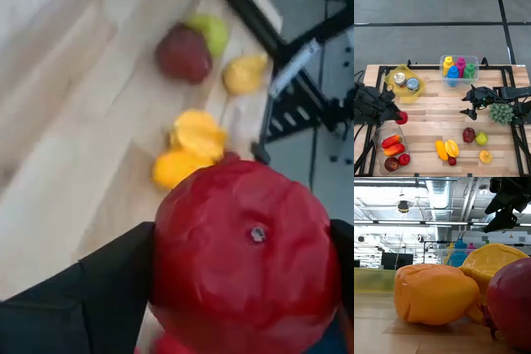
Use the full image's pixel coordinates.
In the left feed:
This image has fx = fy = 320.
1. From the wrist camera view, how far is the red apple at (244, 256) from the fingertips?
0.026 metres
